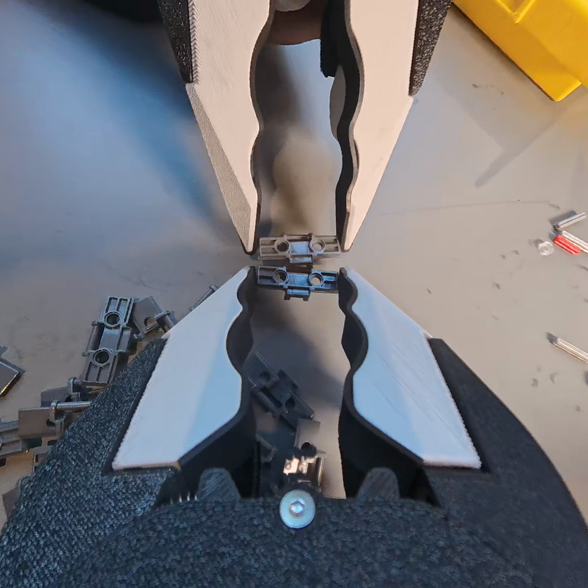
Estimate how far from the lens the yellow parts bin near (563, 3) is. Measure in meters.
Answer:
0.183 m.
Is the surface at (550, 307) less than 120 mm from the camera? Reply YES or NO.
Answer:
NO.
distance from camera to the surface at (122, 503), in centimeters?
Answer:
5.5 cm.
